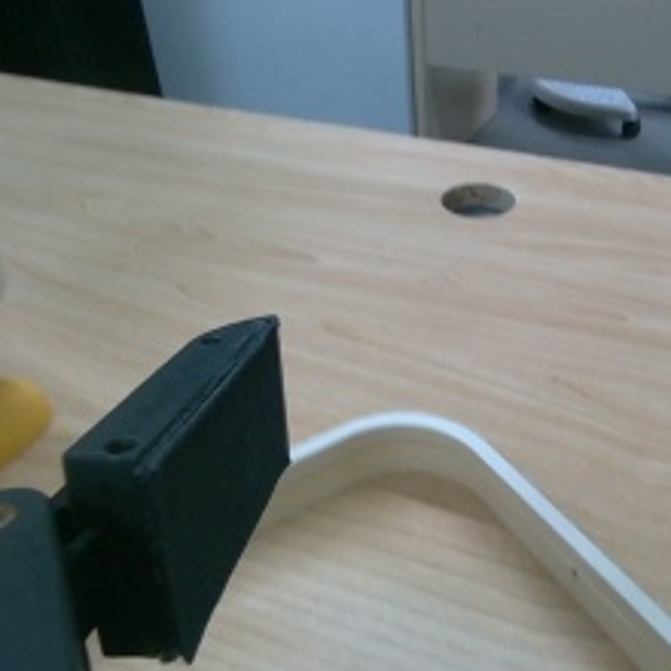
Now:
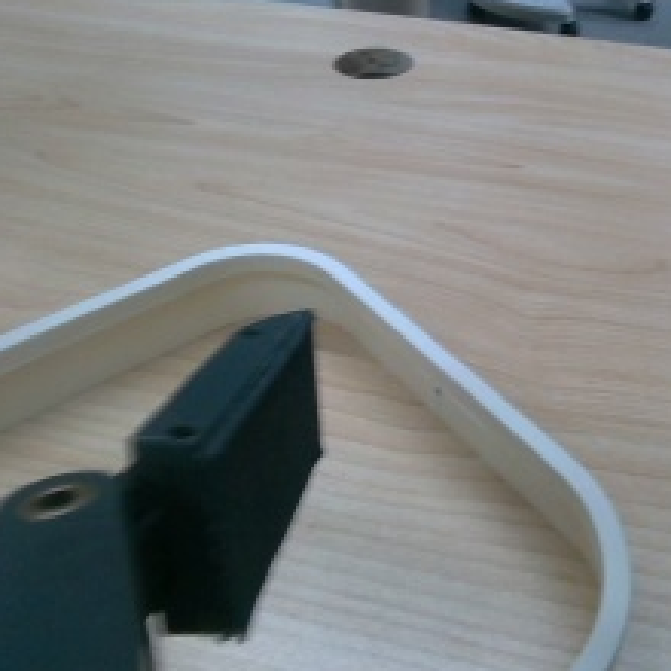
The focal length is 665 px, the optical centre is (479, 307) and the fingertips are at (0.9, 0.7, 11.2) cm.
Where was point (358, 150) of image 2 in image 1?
[471, 295]
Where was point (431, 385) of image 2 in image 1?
[569, 567]
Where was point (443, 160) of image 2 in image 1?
[552, 308]
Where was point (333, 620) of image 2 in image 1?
out of view
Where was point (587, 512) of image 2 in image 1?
out of view
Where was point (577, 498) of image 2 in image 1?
out of view
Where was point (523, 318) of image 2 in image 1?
[641, 487]
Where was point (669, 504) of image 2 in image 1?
out of view
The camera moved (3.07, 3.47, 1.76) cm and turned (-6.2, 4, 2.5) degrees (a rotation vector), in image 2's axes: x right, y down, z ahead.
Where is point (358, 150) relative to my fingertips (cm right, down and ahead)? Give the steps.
In image 1: (471, 295)
Lens distortion: small
Corrected for the turn = (471, 295) rotated by (6.2, -4, -2.5) degrees = (422, 224)
Parallax in y = 224 - 150 = 74 px
Pixels from centre = 224 - 307 = -83 px
Depth = (focal length · move down - pixels from centre · move ahead) / parallax = (665 · 3.47 - (-83) · 1.76) / 74 = (2307.55 - (-146.08)) / 74 = 2453.63 / 74 = 33.2 cm
Right of the camera = (x - centre x) · depth / focal length = (358 - 479) · 33.2 / 665 = -6.0 cm
Down from the camera = (y - centre y) · depth / focal length = (150 - 307) · 33.2 / 665 = -7.8 cm
From the fingertips = (right, down, depth) - fingertips = (-6.0, -7.8, 33.2) - (0.9, 0.7, 11.2) = (-6.9, -8.5, 22.0) cm
Between the fingers? no
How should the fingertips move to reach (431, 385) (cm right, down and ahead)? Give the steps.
In image 1: (569, 567)
Lens distortion: small
Corrected for the turn = (569, 567) rotated by (6.2, -4, -2.5) degrees = (529, 483)
Parallax in x = 529 - 431 = 98 px
Pixels from centre = 529 - 479 = 50 px
Depth = (focal length · move right - pixels from centre · move ahead) / parallax = (665 · 3.07 - 50 · 1.76) / 98 = (2041.55 - 88) / 98 = 1953.55 / 98 = 19.9 cm
Right of the camera = (x - centre x) · depth / focal length = (431 - 479) · 19.9 / 665 = -1.4 cm
Down from the camera = (y - centre y) · depth / focal length = (385 - 307) · 19.9 / 665 = 2.3 cm
From the fingertips = (right, down, depth) - fingertips = (-1.4, 2.3, 19.9) - (0.9, 0.7, 11.2) = (-2.3, 1.6, 8.7) cm
Between the fingers? no
